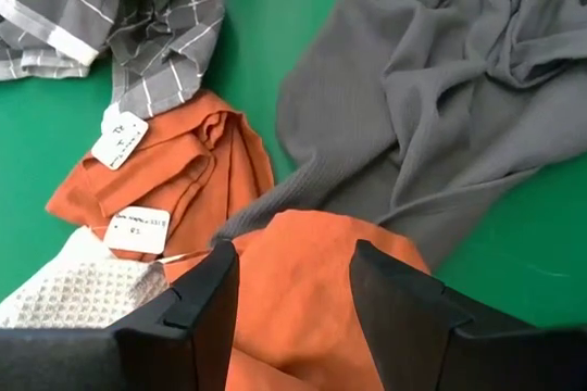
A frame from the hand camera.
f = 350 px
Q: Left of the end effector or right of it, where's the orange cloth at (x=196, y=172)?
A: left
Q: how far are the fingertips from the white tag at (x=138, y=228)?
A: around 0.206 m
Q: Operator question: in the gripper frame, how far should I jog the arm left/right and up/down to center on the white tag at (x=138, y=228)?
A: left by 0.110 m, down by 0.064 m
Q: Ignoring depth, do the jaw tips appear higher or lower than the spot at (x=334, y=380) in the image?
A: higher
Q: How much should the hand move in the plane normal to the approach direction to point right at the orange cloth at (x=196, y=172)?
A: left by 0.065 m, down by 0.025 m
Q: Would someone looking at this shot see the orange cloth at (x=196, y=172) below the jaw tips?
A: no
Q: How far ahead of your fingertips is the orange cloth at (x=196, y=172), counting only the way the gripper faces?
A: around 0.189 m
